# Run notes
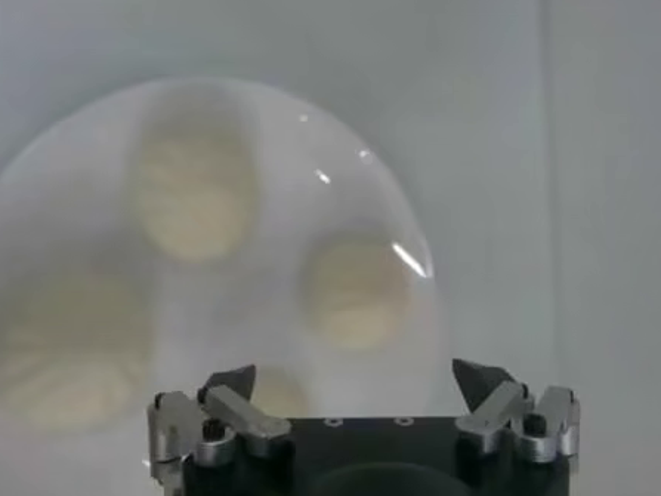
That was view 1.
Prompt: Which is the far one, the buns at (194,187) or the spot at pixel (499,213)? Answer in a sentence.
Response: My answer is the spot at pixel (499,213).

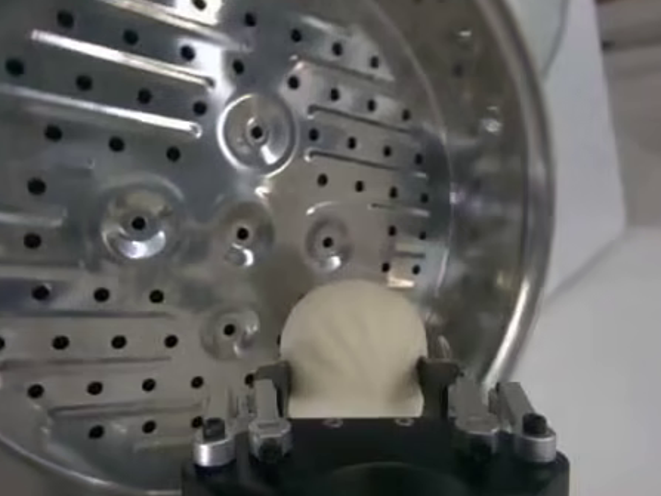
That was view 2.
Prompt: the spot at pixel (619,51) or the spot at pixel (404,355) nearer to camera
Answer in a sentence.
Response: Pretty sure it's the spot at pixel (404,355).

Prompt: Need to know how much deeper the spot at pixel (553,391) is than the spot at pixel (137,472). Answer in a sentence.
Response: The spot at pixel (553,391) is farther by 262mm.

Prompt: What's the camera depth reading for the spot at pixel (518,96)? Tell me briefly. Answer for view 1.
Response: Looks like 535mm.

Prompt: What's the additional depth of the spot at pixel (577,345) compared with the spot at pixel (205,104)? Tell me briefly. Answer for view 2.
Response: Something like 317mm.

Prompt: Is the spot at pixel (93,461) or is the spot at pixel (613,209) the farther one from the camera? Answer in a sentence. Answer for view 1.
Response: The spot at pixel (613,209) is further away.

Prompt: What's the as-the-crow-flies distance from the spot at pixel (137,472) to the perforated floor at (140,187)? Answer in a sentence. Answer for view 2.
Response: It comes to 145mm.

